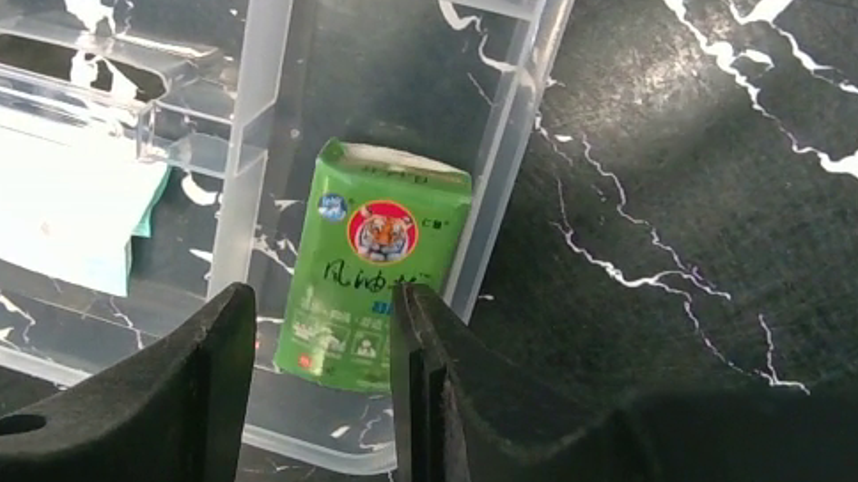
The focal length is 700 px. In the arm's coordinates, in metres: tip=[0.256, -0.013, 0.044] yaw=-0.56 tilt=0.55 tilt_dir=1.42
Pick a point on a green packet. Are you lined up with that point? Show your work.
Green packet: at (387, 211)
Spot straight below the gripper: (331, 278)
Gap right in the picture ≈ 0.012 m
Gap up in the picture ≈ 0.017 m
Picture right, in the arm's axes = (cos(yaw), sin(yaw)) = (cos(-0.56), sin(-0.56)) = (0.847, -0.531)
Picture up, in the arm's axes = (-sin(yaw), cos(yaw)) = (0.531, 0.847)
Move = gap right × picture right + gap up × picture up = 0.012 × (0.847, -0.531) + 0.017 × (0.531, 0.847) = (0.019, 0.008) m
New position = tip + move = (0.256, -0.013) + (0.019, 0.008) = (0.275, -0.005) m
Length of the move = √(0.019² + 0.008²) = 0.021 m
Lined up (within 0.02 m)? 0.021 ≥ 0.02, so no
